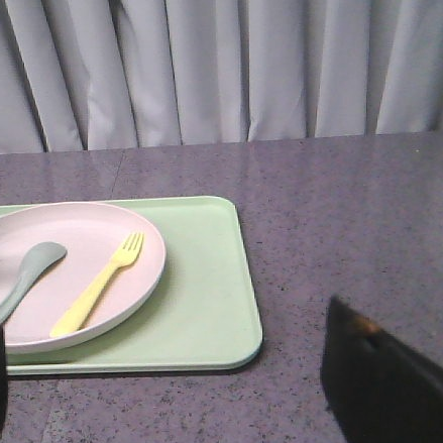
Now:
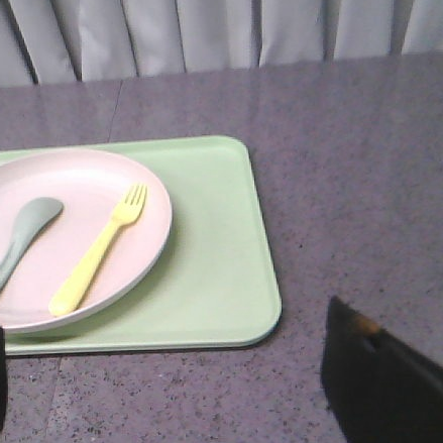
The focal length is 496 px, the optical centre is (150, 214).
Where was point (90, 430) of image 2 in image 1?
[82, 441]
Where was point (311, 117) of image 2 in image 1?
[293, 184]
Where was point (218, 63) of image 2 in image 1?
[211, 137]
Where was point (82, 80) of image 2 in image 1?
[88, 149]
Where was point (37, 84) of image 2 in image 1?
[47, 151]
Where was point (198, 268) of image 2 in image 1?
[188, 305]
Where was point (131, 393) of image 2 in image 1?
[123, 410]
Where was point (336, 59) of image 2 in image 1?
[317, 136]
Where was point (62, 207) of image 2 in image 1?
[65, 251]
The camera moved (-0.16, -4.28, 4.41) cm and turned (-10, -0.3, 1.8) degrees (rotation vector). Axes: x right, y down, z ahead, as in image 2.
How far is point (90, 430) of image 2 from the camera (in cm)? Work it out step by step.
Same point in image 1: (82, 441)
Lens distortion: small
With the camera's turn undone = (82, 441) rotated by (10, 0.3, -1.8) degrees = (94, 345)
Parallax in y = 345 − 430 = -85 px
Pixels from centre = 345 − 214 = 131 px
Depth = (focal length × move down − pixels from centre × move ahead) ÷ parallax = (496 × (-4.28) − 131 × 4.41) ÷ (-85) = (-2122.88 − 577.71) ÷ (-85) = -2700.59 ÷ (-85) = 31.8 cm
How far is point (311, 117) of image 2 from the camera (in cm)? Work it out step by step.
Same point in image 1: (293, 184)
Lens distortion: small
With the camera's turn undone = (293, 184) rotated by (10, 0.3, -1.8) degrees = (297, 90)
Parallax in y = 90 − 117 = -27 px
Pixels from centre = 90 − 214 = -124 px
Depth = (focal length × move down − pixels from centre × move ahead) ÷ parallax = (496 × (-4.28) − (-124) × 4.41) ÷ (-27) = (-2122.88 − (-546.84)) ÷ (-27) = -1576.04 ÷ (-27) = 58.4 cm
